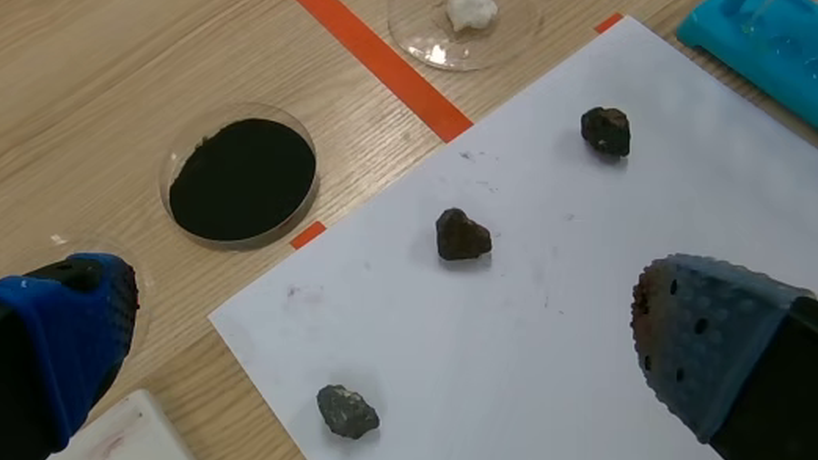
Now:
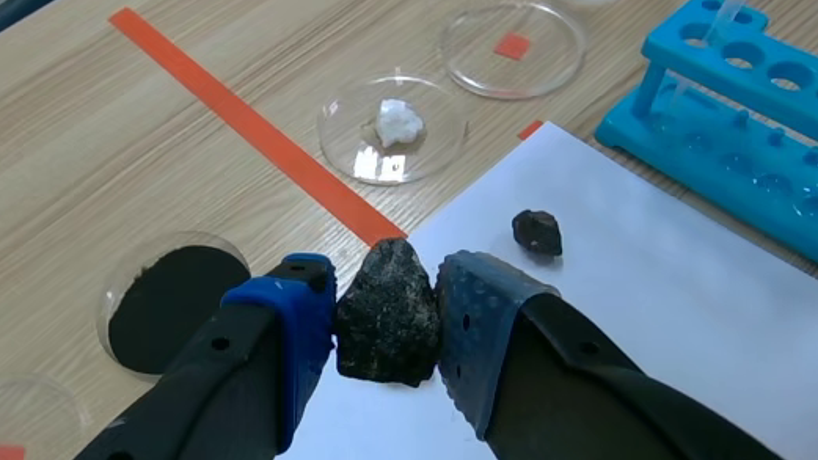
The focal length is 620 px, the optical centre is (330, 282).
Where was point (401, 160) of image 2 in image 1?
[470, 46]
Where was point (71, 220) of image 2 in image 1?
[131, 85]
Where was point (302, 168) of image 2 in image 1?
[368, 47]
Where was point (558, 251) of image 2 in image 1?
[625, 152]
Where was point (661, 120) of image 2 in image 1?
[751, 20]
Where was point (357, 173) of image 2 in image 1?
[424, 56]
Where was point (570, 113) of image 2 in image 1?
[653, 8]
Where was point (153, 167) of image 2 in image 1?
[214, 36]
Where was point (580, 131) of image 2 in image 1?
[660, 27]
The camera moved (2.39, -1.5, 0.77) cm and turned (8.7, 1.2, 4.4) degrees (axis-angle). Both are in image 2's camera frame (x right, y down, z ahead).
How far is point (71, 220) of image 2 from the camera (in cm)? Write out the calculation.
Same point in image 1: (131, 85)
Lens distortion: small
Corrected for the turn = (131, 85) rotated by (-8.7, -1.2, -4.4) degrees = (113, 199)
Shift in x = 113 - 71 = 42 px
Pixels from centre = 113 - 330 = -217 px
Depth = (focal length · move right - pixels from centre · move ahead) / shift = (620 · 2.39 - (-217) · 0.77) / 42 = (1481.8 - (-167.09)) / 42 = 1648.89 / 42 = 39.3 cm
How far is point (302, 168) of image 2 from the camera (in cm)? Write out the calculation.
Same point in image 1: (368, 47)
Lens distortion: small
Corrected for the turn = (368, 47) rotated by (-8.7, -1.2, -4.4) degrees = (340, 148)
Shift in x = 340 - 302 = 38 px
Pixels from centre = 340 - 330 = 10 px
Depth = (focal length · move right - pixels from centre · move ahead) / shift = (620 · 2.39 - 10 · 0.77) / 38 = (1481.8 - 7.7) / 38 = 1474.1 / 38 = 38.8 cm
